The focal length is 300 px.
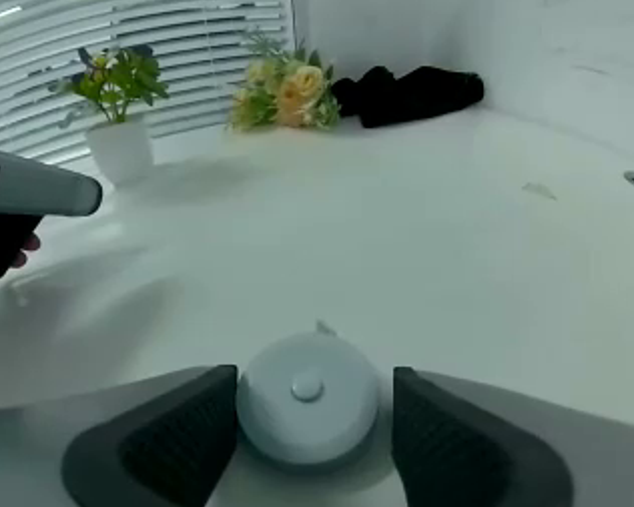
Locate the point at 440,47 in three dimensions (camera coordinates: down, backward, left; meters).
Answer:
(-0.428, -0.526, -0.262)

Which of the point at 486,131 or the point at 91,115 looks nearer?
the point at 91,115

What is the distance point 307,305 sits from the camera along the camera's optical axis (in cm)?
15.5

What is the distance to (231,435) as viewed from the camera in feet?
0.306

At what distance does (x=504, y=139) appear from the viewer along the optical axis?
0.347m

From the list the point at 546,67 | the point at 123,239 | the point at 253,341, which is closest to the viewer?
the point at 253,341

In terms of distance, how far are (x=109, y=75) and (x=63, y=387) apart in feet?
0.911

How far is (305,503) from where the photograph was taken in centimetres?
8.5

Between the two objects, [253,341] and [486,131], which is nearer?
[253,341]

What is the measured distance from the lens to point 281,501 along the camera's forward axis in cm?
8.5

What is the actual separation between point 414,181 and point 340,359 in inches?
8.21

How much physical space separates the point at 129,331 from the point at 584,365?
22.1 centimetres

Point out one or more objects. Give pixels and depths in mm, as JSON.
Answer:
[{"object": "round white tape measure", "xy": [307, 407], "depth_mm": 89}]

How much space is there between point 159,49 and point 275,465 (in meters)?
0.581

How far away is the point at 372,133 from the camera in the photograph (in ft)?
1.254

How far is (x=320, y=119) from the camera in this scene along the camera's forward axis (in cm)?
38.5

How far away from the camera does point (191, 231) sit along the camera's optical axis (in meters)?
0.219

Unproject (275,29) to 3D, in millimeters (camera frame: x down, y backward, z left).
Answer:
(-421, -480, 78)
